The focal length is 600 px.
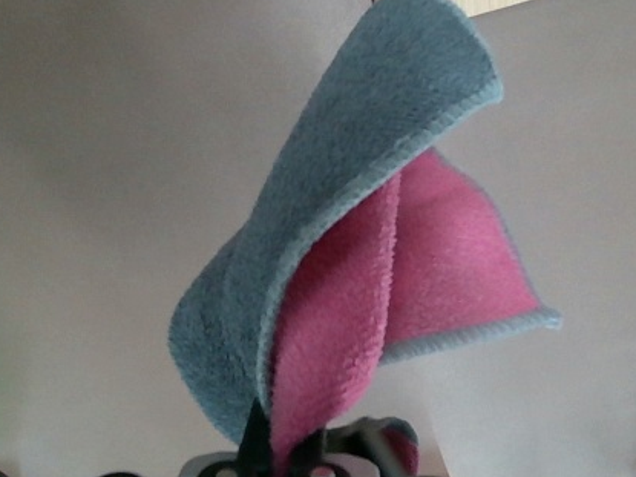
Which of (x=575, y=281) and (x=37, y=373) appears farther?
(x=575, y=281)

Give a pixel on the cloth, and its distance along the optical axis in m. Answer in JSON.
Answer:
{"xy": [353, 206], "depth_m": 0.138}

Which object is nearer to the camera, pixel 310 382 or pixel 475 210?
pixel 310 382

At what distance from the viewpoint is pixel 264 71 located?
18.47 inches

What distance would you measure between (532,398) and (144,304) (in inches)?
23.26

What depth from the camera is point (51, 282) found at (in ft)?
1.86

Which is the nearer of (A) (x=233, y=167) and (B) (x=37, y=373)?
(A) (x=233, y=167)

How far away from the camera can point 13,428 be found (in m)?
0.70

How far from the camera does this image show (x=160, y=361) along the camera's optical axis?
66.7 centimetres

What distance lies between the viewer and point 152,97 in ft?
1.53

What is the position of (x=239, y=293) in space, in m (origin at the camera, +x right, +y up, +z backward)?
(-0.020, -0.014, -0.157)

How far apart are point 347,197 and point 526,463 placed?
1035 millimetres

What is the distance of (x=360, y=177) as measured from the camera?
0.436 feet

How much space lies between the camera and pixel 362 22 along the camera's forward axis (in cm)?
15.3

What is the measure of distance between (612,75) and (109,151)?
0.45m

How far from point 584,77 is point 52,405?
65.7cm

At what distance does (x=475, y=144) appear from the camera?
0.55m

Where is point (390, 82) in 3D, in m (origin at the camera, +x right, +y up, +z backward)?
(0.017, 0.036, -0.135)
